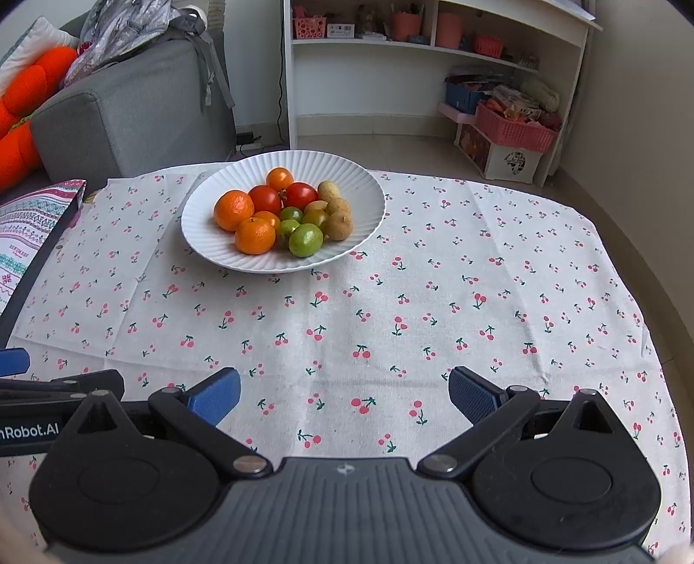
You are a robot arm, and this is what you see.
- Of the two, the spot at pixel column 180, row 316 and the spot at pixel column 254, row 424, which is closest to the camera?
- the spot at pixel column 254, row 424
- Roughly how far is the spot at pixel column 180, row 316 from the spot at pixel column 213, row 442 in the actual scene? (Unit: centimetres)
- 24.6 cm
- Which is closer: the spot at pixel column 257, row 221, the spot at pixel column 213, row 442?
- the spot at pixel column 213, row 442
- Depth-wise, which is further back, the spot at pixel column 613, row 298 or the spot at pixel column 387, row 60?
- the spot at pixel column 387, row 60
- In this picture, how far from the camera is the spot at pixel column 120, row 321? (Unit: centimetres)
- 26.6 cm
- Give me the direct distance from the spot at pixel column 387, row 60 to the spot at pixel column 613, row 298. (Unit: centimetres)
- 121.2 cm
